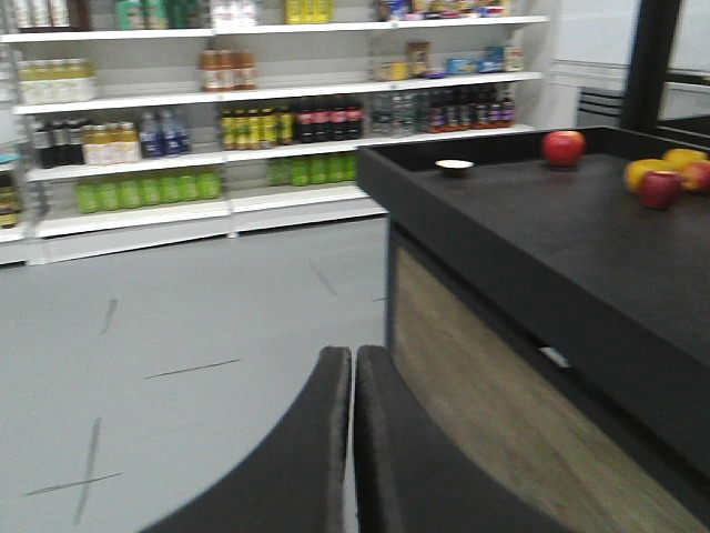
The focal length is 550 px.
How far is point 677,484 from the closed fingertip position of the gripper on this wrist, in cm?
63.3

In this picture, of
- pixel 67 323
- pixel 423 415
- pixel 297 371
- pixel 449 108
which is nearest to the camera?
pixel 423 415

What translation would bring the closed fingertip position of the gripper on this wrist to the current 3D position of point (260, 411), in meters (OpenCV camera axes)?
(-0.266, 0.442, 1.489)

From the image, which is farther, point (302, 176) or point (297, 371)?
point (302, 176)

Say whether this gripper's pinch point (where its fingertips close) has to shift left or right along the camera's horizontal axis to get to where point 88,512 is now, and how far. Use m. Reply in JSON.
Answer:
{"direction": "left", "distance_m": 0.613}

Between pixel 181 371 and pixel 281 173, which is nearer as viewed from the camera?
pixel 181 371

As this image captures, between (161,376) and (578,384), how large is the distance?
1.41 meters

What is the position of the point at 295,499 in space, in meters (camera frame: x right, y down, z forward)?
(-0.006, 0.029, 0.064)

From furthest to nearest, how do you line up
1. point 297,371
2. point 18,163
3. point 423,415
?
point 18,163 → point 297,371 → point 423,415

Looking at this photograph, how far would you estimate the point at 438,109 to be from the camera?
10.484 ft

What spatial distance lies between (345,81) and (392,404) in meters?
3.32

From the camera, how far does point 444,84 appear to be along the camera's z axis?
3067 millimetres

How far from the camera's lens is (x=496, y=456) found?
3.301ft

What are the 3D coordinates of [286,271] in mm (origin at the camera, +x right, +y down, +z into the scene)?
(-297, 101, 2526)

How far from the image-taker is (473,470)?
2.87 inches

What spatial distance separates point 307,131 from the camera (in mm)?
3069

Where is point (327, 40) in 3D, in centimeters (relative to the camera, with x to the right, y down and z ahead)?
(-13.2, -118.5, 312.0)

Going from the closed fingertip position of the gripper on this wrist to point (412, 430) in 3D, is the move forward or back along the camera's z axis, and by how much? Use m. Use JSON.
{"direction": "back", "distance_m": 0.038}

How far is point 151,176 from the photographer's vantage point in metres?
2.92

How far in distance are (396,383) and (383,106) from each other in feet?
10.85

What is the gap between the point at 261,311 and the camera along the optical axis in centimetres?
217.5

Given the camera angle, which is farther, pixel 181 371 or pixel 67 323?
pixel 67 323

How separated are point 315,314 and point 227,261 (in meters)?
0.71

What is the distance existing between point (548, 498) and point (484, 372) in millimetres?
228

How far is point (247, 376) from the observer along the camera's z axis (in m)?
1.77

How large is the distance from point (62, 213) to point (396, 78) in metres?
1.94

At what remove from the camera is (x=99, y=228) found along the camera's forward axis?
2732 millimetres
